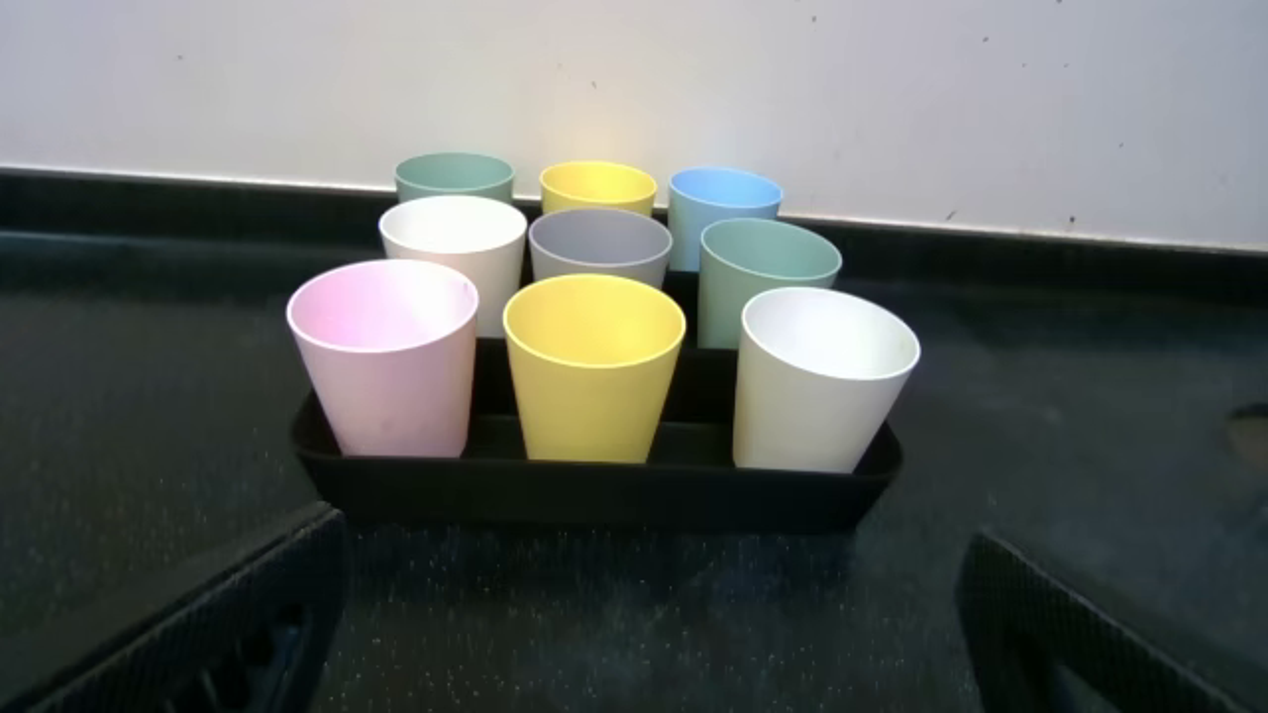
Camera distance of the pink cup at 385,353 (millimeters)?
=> ~237 mm
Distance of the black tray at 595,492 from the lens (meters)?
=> ~0.268 m
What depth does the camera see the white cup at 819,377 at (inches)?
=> ~9.6 in
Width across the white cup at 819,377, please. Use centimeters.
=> ~6.4 cm
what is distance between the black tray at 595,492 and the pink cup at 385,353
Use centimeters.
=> ~10.1 cm
